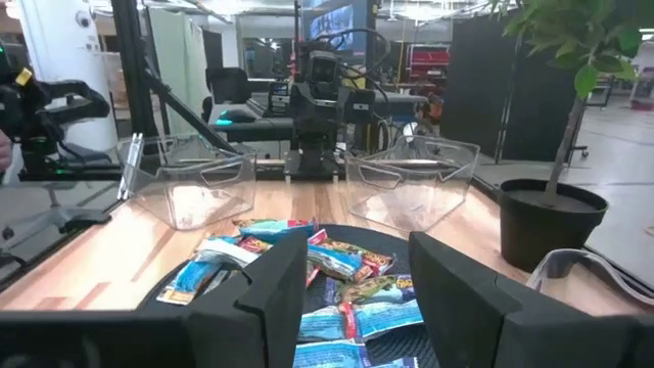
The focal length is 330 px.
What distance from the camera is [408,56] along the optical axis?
185.30 inches

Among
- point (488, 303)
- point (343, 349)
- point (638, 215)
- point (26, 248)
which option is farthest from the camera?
point (638, 215)

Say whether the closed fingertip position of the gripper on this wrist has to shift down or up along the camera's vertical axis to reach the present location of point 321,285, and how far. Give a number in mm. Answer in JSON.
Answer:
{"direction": "down", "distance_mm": 99}

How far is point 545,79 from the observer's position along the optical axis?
3.514 m

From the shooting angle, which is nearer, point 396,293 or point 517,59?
point 396,293

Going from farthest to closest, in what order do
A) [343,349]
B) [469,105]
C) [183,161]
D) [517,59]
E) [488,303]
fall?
[469,105] > [517,59] > [183,161] > [343,349] > [488,303]

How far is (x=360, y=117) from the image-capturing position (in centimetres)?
59.1

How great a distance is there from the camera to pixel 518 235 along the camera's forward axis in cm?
42.5

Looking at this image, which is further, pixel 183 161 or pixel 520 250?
pixel 183 161

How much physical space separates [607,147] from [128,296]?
19.484ft

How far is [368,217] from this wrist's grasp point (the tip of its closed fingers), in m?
0.479

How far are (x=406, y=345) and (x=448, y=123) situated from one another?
15.367ft

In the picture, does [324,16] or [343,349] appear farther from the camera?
[324,16]

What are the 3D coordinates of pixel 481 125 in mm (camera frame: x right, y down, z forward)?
(1871, -750, 4028)

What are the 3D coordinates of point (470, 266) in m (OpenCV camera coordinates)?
(0.034, 0.019, 0.078)

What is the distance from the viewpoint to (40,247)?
457mm

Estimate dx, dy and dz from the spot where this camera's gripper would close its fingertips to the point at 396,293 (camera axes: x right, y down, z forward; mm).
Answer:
(64, 97, 248)

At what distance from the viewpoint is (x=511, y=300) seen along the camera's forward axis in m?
0.062

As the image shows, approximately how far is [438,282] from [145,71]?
2.487ft

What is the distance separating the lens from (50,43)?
3.518 meters

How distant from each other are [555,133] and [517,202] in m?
4.068

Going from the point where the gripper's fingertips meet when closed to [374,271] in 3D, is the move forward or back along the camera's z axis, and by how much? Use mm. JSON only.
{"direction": "forward", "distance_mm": 295}

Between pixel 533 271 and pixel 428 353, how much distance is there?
0.213 m

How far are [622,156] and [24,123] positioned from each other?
5708 mm

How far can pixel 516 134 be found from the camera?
149.05 inches

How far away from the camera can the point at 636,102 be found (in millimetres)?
4939

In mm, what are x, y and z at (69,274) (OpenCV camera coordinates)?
(-323, 110, 411)
